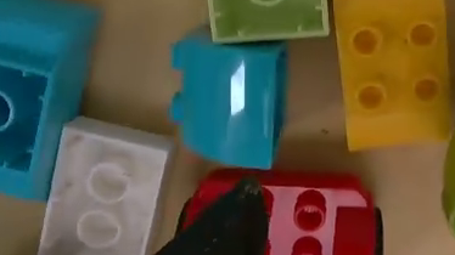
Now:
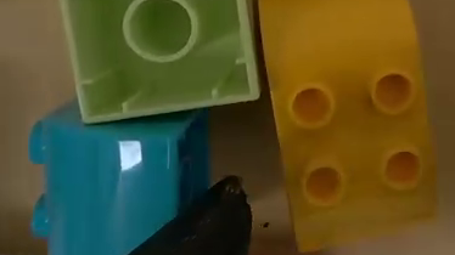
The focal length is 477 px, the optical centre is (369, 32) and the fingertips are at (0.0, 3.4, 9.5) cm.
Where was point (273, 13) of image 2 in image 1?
out of view
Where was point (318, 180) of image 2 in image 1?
[366, 95]
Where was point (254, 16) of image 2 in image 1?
out of view
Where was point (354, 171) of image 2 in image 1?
[392, 91]
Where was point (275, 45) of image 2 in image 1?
out of view
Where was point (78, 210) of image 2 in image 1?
[206, 102]
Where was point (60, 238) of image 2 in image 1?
[190, 123]
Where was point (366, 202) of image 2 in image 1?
[400, 113]
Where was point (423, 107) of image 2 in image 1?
[443, 49]
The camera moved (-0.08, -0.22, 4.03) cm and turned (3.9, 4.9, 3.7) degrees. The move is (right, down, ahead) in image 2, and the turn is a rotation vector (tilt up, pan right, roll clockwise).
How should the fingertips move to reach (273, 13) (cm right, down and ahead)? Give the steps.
In image 1: out of view, so can't triangulate
Depth: about 10.1 cm
Right of the camera = (x - centre x) * depth / focal length = (273 - 369) * 10.1 / 477 = -2.0 cm
Down from the camera = (y - centre y) * depth / focal length = (13 - 32) * 10.1 / 477 = -0.4 cm
From the fingertips = (right, down, depth) - fingertips = (-2.0, -0.4, 10.1) - (0.0, 3.4, 9.5) = (-2.0, -3.8, 0.6) cm
Between the fingers? no
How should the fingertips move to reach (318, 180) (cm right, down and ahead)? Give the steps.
In image 1: (366, 95)
Lens distortion: small
Corrected for the turn = (366, 95) rotated by (-3.9, -4.9, -3.7) degrees = (330, 130)
Parallax in y = 130 - 180 = -50 px
Pixels from centre = 130 - 32 = 98 px
Depth = (focal length * move down - pixels from centre * move ahead) / parallax = (477 * (-0.22) - 98 * 4.03) / (-50) = (-104.94 - 394.94) / (-50) = -499.88 / (-50) = 10.0 cm
Right of the camera = (x - centre x) * depth / focal length = (318 - 369) * 10.0 / 477 = -1.1 cm
Down from the camera = (y - centre y) * depth / focal length = (180 - 32) * 10.0 / 477 = 3.1 cm
From the fingertips = (right, down, depth) - fingertips = (-1.1, 3.1, 10.0) - (0.0, 3.4, 9.5) = (-1.1, -0.3, 0.5) cm
Between the fingers? maybe
